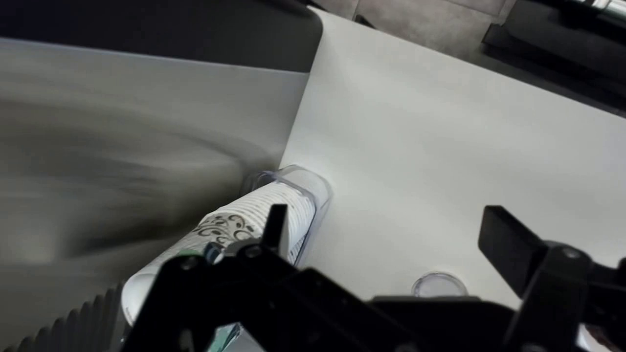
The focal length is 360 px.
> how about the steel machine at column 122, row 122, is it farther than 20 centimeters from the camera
Yes.
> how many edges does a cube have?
12 edges
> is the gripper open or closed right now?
it's open
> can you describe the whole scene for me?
a white countertop fills much of the view, with a brushed metal machine or panel on the left and a grey floor past the far edge. a stack of white cups with a swirly printed pattern sits in a clear holder against the metal, and a small round clear or pale object lies on the counter. black gripper fingers stick in from the bottom and right.
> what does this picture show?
a black gripper reaching over a white surface, with a stack of paper cups in a clear holder beside a shiny metal machine.
